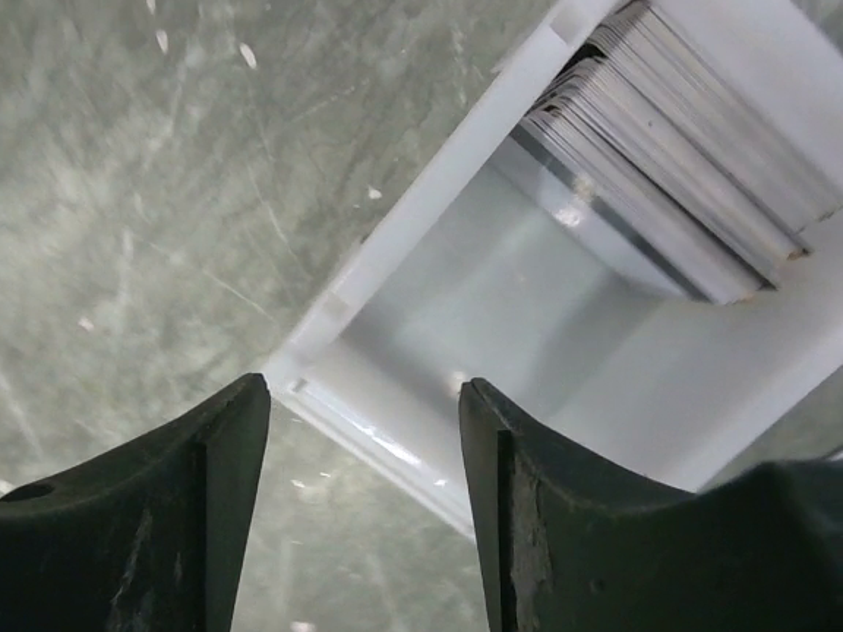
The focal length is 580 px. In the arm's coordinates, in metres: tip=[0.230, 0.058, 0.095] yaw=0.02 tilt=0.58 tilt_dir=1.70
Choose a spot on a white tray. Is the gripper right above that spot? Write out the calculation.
White tray: pixel (404, 252)
Spot straight below the gripper: (393, 297)
Gap right in the image: about 0.008 m
Gap up in the image: about 0.033 m
Image right, in the arm's axes = (cos(yaw), sin(yaw)) = (cos(0.02), sin(0.02)) = (1.000, 0.020)
Image up, in the arm's axes = (-sin(yaw), cos(yaw)) = (-0.020, 1.000)
Move = gap right * image right + gap up * image up = 0.008 * (1.000, 0.020) + 0.033 * (-0.020, 1.000) = (0.007, 0.033) m
Goal = tip + move = (0.230, 0.058) + (0.007, 0.033) = (0.237, 0.091) m
Length of the move = sqrt(0.007^2 + 0.033^2) = 0.034 m
Lined up (within 0.02 m)? 0.034 >= 0.02, so no
